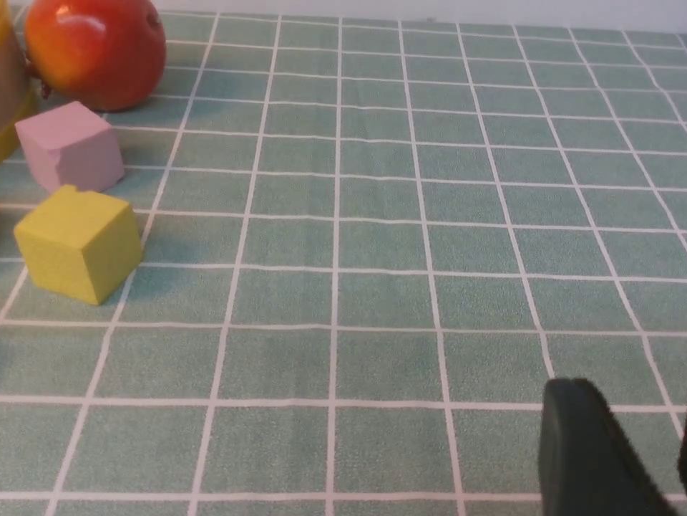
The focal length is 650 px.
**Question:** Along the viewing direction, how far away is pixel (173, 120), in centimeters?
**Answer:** That's 41.4 cm.

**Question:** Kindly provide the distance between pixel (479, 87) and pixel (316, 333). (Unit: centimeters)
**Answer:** About 25.8 cm.

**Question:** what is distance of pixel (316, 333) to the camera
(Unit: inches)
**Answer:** Estimated at 11.4 in.

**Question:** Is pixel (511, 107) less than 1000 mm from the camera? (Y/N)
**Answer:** Y

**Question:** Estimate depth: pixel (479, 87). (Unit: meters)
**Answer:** Roughly 0.464 m from the viewpoint.

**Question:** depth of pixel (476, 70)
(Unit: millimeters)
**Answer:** About 482 mm.

